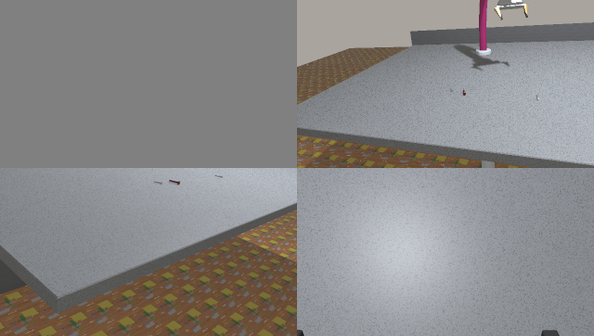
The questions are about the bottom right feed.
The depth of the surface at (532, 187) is 396 mm.
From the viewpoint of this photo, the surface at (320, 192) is 385 mm away.
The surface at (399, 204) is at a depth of 384 mm.
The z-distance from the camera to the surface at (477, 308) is 349 mm.
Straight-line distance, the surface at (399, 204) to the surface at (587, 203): 247 mm.
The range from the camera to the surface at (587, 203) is 392 mm.
